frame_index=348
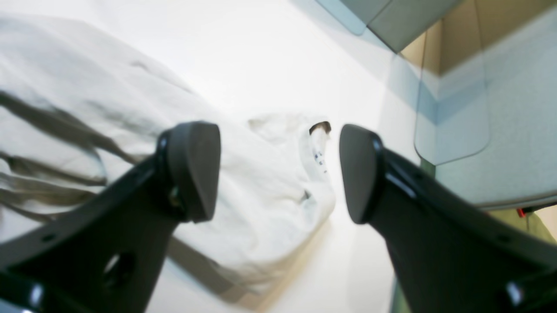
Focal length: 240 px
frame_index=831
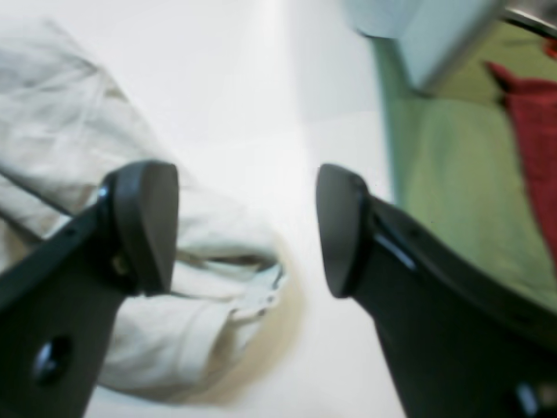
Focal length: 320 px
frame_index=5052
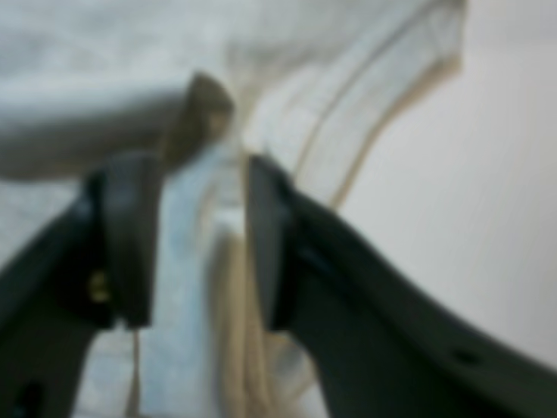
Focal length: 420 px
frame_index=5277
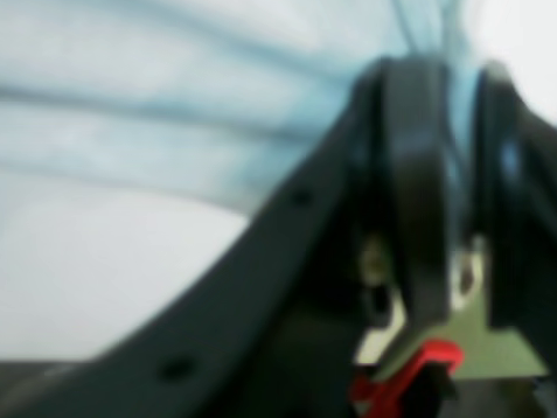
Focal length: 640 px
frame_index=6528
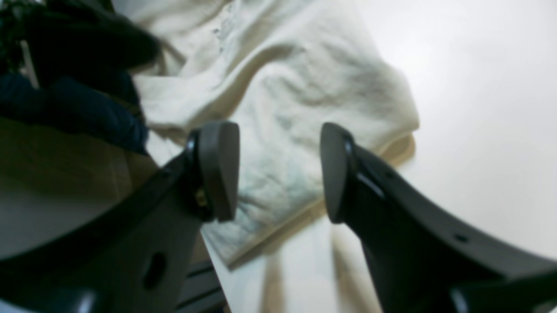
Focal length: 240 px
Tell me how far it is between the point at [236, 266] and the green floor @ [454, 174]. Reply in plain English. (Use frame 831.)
Taking depth into account, the point at [236, 266] and the green floor @ [454, 174] are 273 millimeters apart.
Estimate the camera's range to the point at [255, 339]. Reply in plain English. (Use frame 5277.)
The range from the camera to the point at [255, 339] is 68 millimeters.
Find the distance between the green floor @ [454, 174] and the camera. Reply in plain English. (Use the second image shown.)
Measured from the camera, the green floor @ [454, 174] is 376 millimeters away.
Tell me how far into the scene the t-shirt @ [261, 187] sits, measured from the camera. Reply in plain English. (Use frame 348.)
The t-shirt @ [261, 187] sits 299 millimeters from the camera.
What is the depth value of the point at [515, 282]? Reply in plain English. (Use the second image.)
The point at [515, 282] has a depth from the camera of 331 millimeters.
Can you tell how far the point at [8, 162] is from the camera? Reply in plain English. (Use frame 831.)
The range from the camera to the point at [8, 162] is 187 millimeters.
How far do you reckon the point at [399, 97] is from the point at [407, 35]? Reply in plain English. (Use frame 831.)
The straight-line distance between the point at [399, 97] and the point at [407, 35] is 99 millimeters.
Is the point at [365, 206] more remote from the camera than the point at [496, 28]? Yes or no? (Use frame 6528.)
No.
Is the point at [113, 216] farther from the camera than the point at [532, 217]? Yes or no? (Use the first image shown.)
No.
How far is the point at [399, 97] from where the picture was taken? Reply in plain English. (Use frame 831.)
The point at [399, 97] lies at roughly 414 millimeters from the camera.
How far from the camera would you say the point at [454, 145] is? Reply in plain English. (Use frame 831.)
Seen from the camera, the point at [454, 145] lies at a depth of 397 millimeters.
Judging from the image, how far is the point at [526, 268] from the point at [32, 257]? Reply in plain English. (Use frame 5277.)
The segment joining the point at [526, 268] and the point at [32, 257] has a length of 158 millimeters.
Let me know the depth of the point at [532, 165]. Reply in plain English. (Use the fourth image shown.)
The distance between the camera and the point at [532, 165] comes out to 85 millimeters.
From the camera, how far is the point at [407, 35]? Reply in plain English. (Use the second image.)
The range from the camera to the point at [407, 35] is 444 millimeters.
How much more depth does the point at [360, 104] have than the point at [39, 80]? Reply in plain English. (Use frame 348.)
The depth of the point at [360, 104] exceeds that of the point at [39, 80] by 248 millimeters.
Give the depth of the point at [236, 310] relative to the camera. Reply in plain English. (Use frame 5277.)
From the lens, the point at [236, 310] is about 72 millimeters away.
